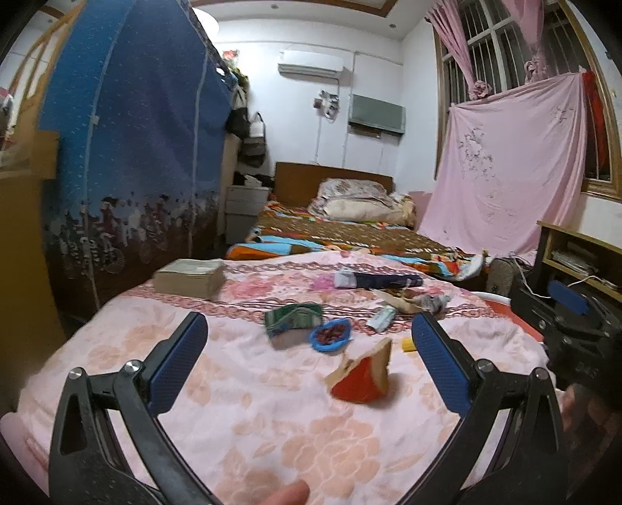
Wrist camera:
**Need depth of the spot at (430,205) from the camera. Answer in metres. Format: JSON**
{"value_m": 1.9}

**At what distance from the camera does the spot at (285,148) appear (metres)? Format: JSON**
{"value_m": 2.6}

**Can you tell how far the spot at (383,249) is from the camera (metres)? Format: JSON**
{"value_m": 1.3}

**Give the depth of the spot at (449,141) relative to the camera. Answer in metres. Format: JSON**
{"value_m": 1.7}

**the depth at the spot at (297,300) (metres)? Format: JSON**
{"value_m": 0.3}

